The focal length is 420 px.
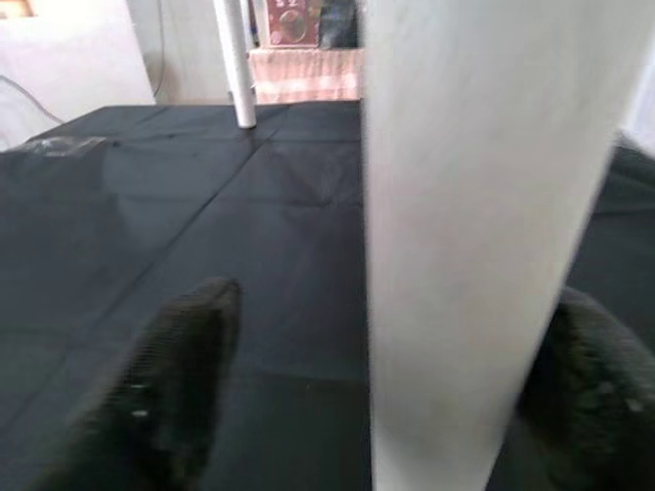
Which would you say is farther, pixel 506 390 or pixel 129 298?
pixel 129 298

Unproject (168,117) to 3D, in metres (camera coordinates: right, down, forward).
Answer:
(-0.238, -0.183, 0.621)

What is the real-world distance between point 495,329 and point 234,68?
0.523 meters

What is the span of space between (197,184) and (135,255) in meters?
0.122

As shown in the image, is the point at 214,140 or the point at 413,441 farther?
the point at 214,140

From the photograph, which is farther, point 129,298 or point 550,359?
point 129,298

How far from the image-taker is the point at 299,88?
1289 millimetres

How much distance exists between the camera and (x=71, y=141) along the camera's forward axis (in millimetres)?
542

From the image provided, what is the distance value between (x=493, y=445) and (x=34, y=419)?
0.201 metres

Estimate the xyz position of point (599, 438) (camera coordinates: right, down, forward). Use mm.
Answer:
(40, 29, 61)

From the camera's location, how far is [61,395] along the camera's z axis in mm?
197

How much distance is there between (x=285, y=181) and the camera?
398mm

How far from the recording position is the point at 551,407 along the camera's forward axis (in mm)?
71

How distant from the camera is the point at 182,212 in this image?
35.4 cm

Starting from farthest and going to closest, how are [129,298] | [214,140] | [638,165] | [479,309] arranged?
[214,140]
[638,165]
[129,298]
[479,309]

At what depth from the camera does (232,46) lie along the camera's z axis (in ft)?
1.645

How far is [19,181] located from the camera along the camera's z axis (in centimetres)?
43.6

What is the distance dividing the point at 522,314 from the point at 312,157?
1.320ft

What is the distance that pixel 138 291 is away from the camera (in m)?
0.263

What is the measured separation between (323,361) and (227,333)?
0.122m

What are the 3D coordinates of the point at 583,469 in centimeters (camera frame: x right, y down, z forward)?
(4.0, 3.5, 6.4)

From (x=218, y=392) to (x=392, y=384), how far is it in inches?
1.35

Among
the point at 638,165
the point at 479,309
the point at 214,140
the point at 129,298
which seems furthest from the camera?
the point at 214,140
